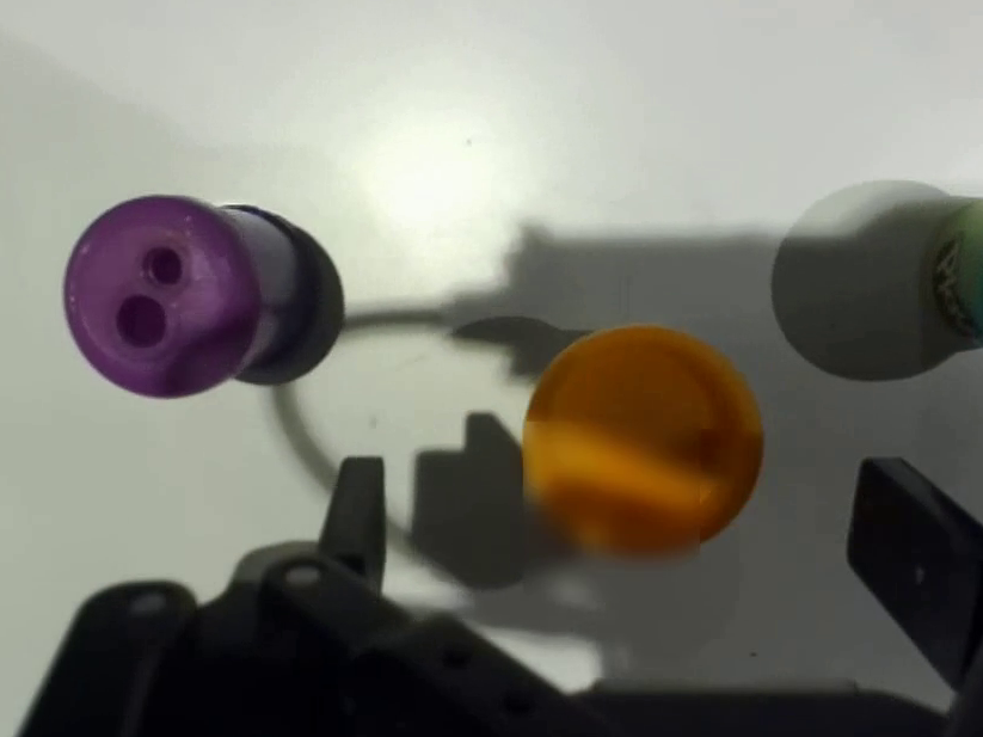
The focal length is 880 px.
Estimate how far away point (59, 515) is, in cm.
26.7
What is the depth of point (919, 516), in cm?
13.7
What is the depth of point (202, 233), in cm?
18.9
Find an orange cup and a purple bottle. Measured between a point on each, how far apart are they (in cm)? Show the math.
Orange cup: pixel (644, 409), depth ≈ 18.9 cm
Purple bottle: pixel (165, 298), depth ≈ 19.1 cm
Gap across the image ≈ 10.6 cm
Depth gap = 19.1 − 18.9 = 0.2 cm
Straight-line distance = √(gap across the image² + depth gap²) = √(10.6² + 0.2²) = 10.6 cm
